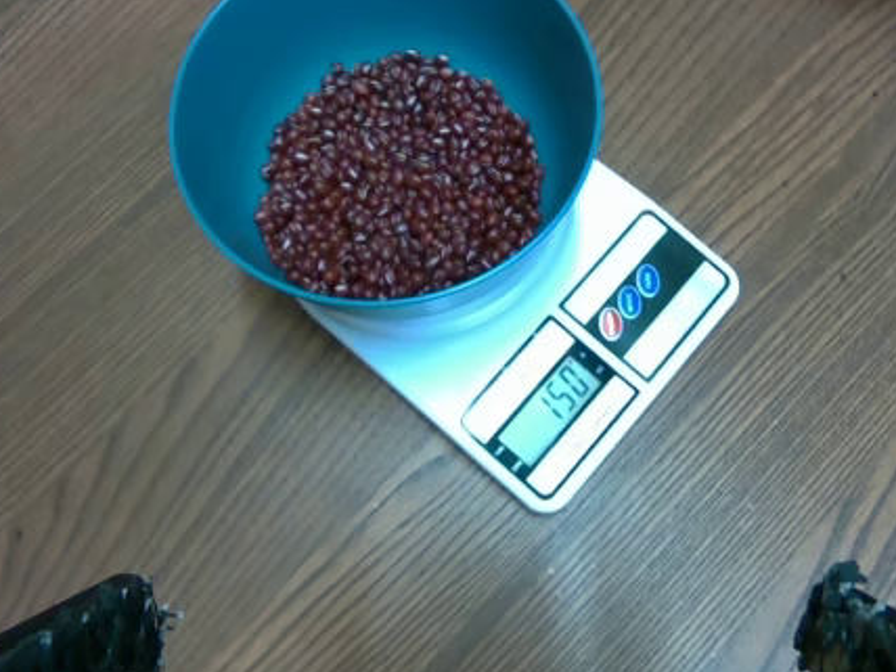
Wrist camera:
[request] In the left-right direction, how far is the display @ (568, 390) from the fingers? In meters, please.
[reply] right: 0.036 m
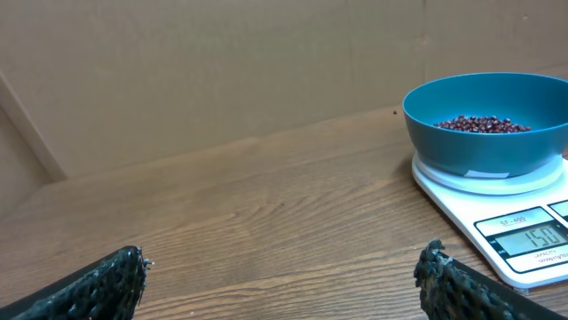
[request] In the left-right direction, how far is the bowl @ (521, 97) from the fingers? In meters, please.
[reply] right: 0.286 m
